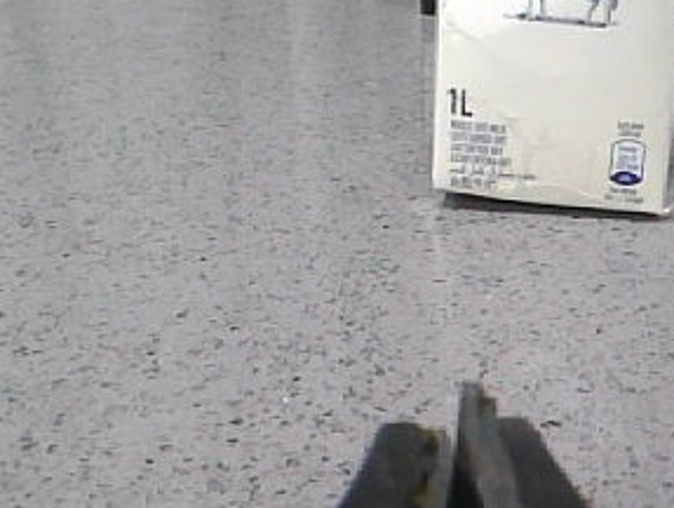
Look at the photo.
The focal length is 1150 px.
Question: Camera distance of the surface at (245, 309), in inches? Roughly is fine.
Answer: 13 inches

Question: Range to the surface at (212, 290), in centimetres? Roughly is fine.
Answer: 33 centimetres

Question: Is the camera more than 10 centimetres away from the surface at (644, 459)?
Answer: yes

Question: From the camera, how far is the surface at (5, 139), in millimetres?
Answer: 450 millimetres

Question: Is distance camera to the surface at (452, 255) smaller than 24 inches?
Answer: yes

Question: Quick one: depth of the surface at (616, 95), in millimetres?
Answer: 337 millimetres

